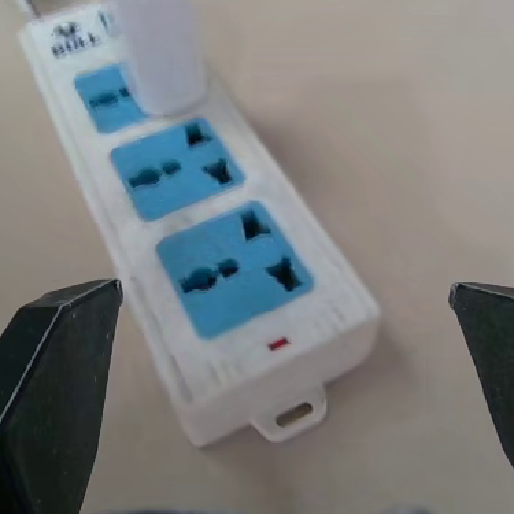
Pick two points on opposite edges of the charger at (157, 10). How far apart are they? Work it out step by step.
True span: about 2.3 cm
Edge pixels: (119, 24), (189, 0)
Span in pixels = sqrt((189 - 119)^2 + (24 - 0)^2) = 74 px
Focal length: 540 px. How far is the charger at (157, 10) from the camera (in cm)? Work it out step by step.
Distance from the camera = focal length * true span / span in pixels = 540 * 2.3 / 74 = 16.8 cm
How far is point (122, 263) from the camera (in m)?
0.158
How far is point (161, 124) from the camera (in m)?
0.192
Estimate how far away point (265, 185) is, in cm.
17.6
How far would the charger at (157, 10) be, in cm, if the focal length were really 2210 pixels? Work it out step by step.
Distance from the camera = focal length * true span / span in pixels = 2210 * 2.3 / 74 = 68.7 cm
